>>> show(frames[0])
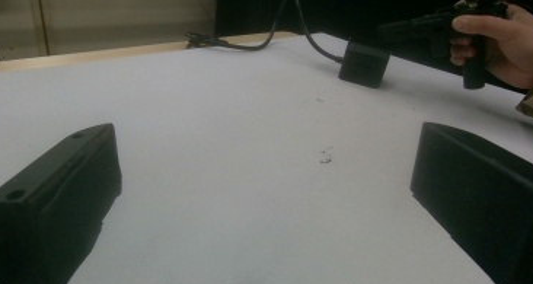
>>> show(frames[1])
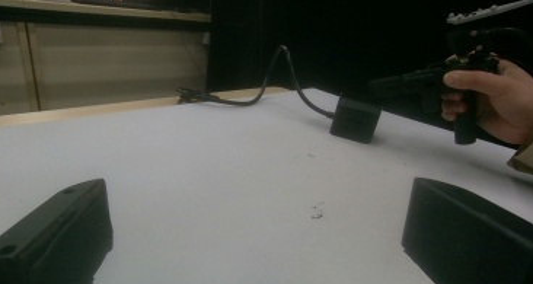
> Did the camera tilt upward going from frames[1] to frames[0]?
No
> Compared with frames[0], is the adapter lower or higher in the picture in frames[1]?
Lower
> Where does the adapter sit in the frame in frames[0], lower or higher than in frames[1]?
Higher
